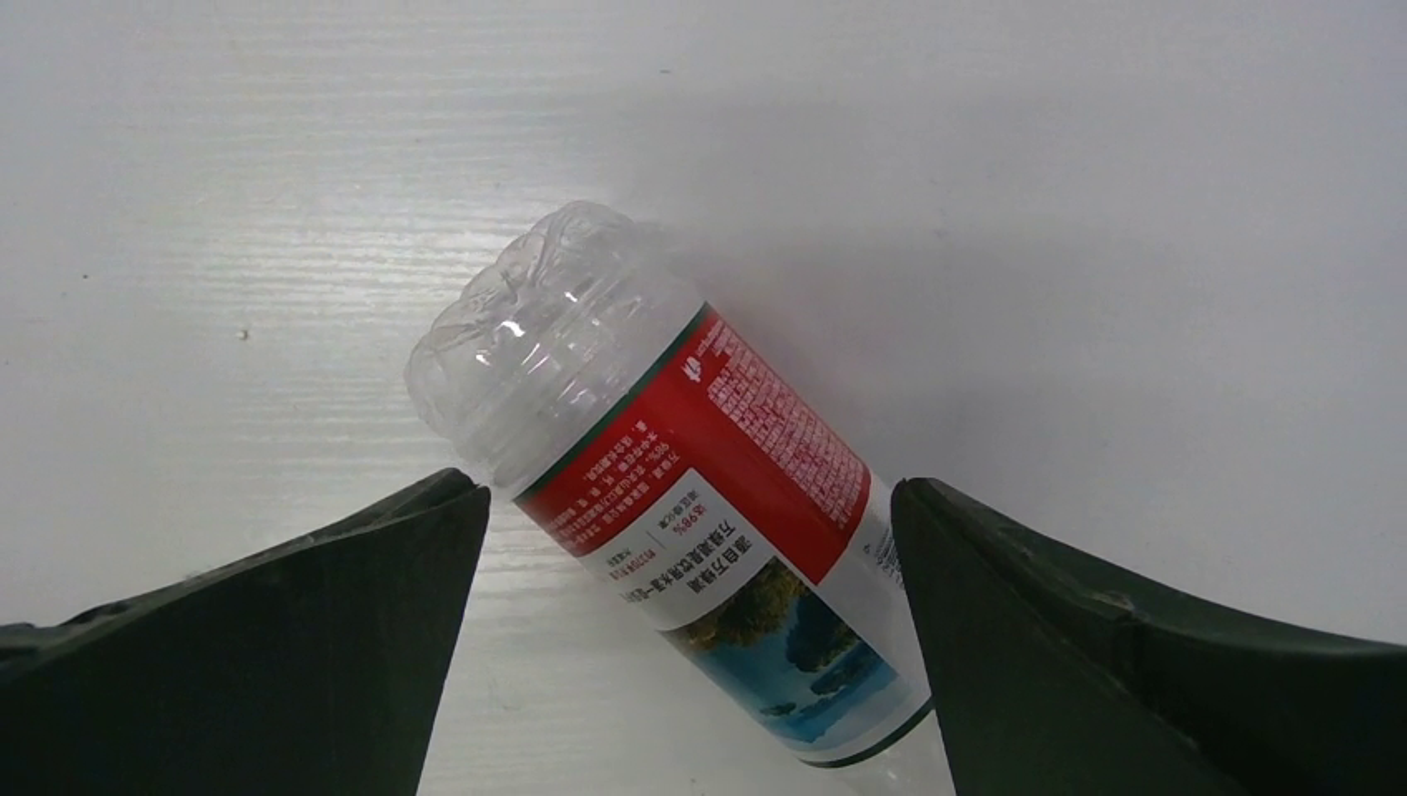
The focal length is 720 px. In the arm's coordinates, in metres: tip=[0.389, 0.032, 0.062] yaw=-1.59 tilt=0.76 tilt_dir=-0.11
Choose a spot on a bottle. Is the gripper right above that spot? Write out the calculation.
Bottle: at (603, 398)
Spot straight below the gripper: (686, 482)
Error right in the image ~ -0.016 m
Error up in the image ~ 0.019 m
Image right, in the arm's axes = (cos(yaw), sin(yaw)) = (cos(-1.59), sin(-1.59)) = (-0.019, -1.000)
Image up, in the arm's axes = (-sin(yaw), cos(yaw)) = (1.000, -0.019)
Move = error right * image right + error up * image up = -0.016 * (-0.019, -1.000) + 0.019 * (1.000, -0.019) = (0.019, 0.016) m
Goal = tip + move = (0.389, 0.032) + (0.019, 0.016) = (0.408, 0.048) m
Length of the move = sqrt(0.019**2 + 0.016**2) = 0.025 m
Lined up (within 0.02 m)? 0.025 >= 0.02, so no
